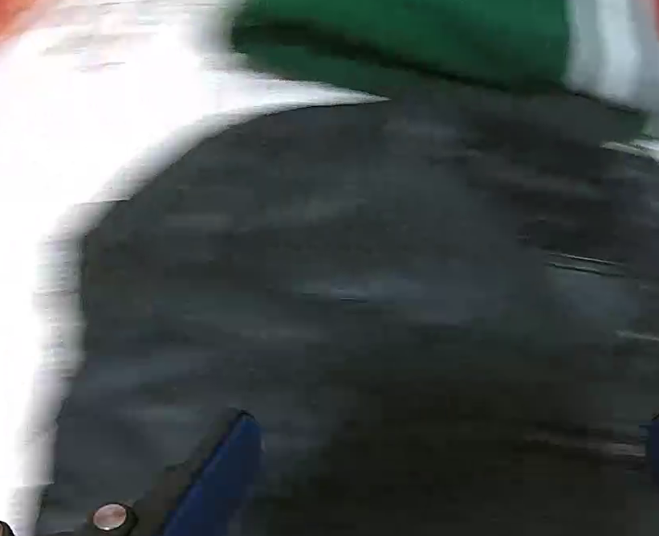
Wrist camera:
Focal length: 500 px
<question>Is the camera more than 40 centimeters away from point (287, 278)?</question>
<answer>No.</answer>
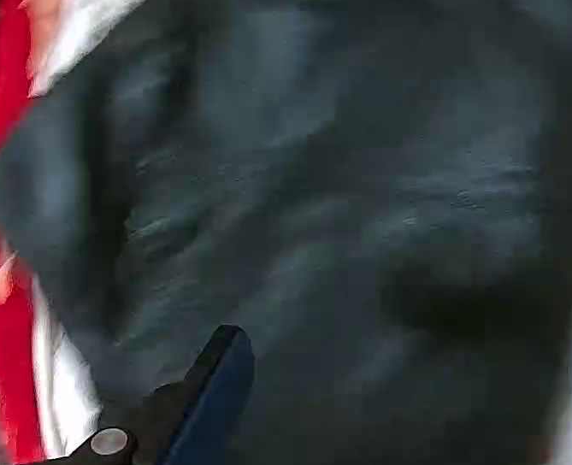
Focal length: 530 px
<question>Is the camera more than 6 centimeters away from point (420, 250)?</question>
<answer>Yes.</answer>
